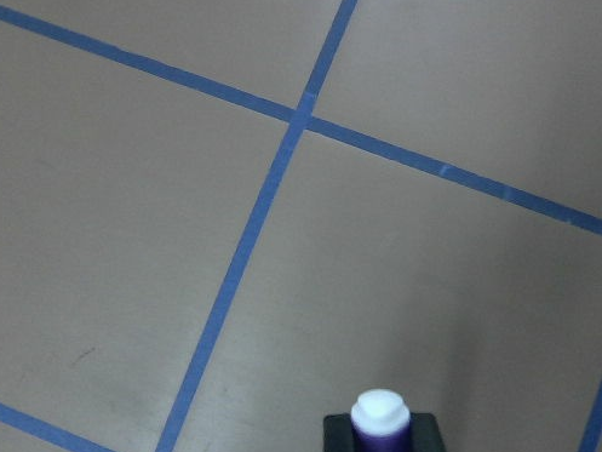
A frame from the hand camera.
Input: Determine the distance from the spot at pixel <374, 347> to the spot at pixel <114, 115>. Answer in inches. Write numbers in words.
Output: Nine inches.
Input: How distant is the spot at pixel <183, 138> from the spot at pixel <137, 376> in inches? Write numbers in words.
Output: Six inches.
Input: From the camera, how far is the spot at pixel <183, 138> in inches? Write numbers in words.
Output: Fifteen inches.
Input: Could you tell me how far apart the spot at pixel <440, 339> and the spot at pixel <5, 262> really are in inches? Write numbers in words.
Output: Eleven inches.
Input: Estimate the camera's range to the spot at pixel <137, 376>. Answer in inches. Write numbers in words.
Output: Fourteen inches.
Input: How much distance separates the camera from the spot at pixel <512, 370> in inches? Write numbers in words.
Output: Thirteen inches.
Input: In this picture, how far from the camera is the spot at pixel <5, 262> in inches? Write numbers in words.
Output: Fifteen inches.
